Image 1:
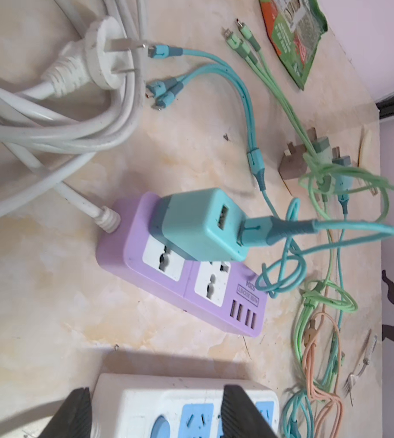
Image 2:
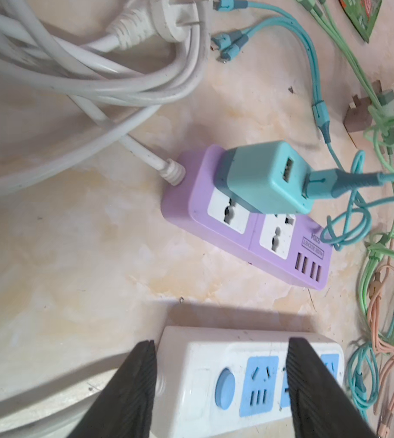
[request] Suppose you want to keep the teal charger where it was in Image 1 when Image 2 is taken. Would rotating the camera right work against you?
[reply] no
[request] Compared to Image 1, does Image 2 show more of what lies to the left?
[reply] yes
